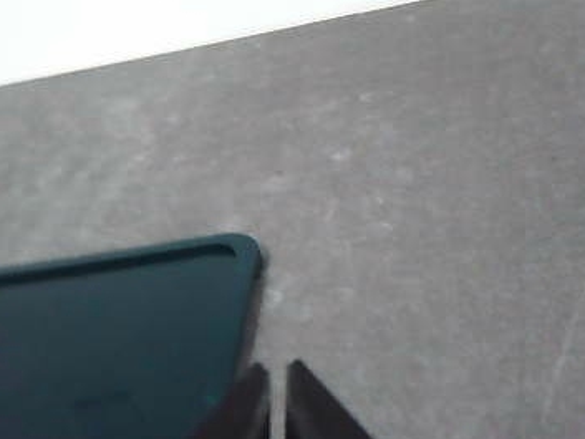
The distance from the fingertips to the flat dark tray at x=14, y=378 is 26.3 centimetres.
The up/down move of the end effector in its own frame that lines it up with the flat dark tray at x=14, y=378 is 12.9 centimetres down.
